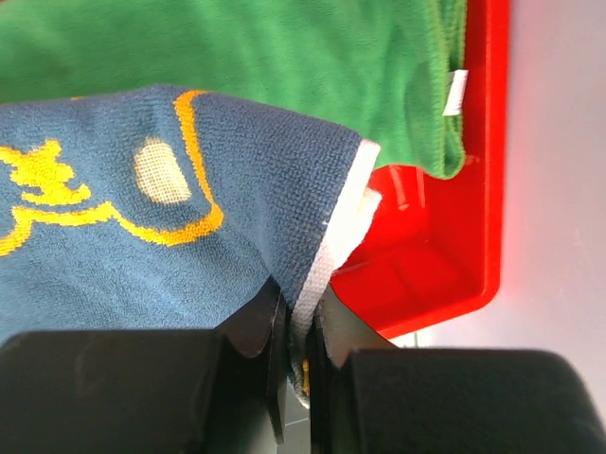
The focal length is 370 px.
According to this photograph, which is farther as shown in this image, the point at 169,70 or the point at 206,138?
the point at 169,70

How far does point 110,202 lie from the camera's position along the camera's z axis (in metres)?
0.151

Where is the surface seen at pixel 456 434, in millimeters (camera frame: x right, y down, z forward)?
(12, 16, 29)

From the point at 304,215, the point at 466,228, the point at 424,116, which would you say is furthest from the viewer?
the point at 466,228

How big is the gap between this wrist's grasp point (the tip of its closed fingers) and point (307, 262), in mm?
49

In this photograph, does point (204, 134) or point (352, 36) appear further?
point (352, 36)

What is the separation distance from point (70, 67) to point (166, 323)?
0.142 m

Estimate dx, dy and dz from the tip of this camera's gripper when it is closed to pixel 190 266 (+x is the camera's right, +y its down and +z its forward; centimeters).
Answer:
(-4.6, -0.1, 0.9)

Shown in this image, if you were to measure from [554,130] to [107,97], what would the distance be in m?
0.219

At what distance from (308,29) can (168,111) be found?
0.113m

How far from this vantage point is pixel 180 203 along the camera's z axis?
14.7cm

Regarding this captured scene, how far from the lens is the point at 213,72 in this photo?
0.207 m

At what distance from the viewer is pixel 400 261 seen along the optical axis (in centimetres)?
31.4

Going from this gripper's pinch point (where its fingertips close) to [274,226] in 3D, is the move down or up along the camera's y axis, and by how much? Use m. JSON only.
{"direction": "up", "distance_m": 0.018}

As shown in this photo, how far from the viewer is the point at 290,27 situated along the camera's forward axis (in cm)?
20.5

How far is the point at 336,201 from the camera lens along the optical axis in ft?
0.327

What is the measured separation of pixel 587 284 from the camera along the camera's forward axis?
20.9 centimetres

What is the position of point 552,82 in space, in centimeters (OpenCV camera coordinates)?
(12.9, -7.5, 19.1)

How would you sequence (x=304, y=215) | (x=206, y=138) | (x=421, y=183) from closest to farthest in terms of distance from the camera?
1. (x=304, y=215)
2. (x=206, y=138)
3. (x=421, y=183)

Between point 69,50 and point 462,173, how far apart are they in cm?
24.5

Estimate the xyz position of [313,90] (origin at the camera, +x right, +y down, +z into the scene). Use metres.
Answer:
(0.006, -0.081, 0.221)

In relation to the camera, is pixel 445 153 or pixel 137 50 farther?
pixel 445 153

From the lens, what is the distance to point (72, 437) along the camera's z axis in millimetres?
28

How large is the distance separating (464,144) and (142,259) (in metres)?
0.204

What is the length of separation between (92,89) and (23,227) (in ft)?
0.282

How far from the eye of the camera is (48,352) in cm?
3.3

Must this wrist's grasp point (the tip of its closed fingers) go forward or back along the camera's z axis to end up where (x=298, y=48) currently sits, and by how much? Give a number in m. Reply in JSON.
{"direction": "forward", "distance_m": 0.061}
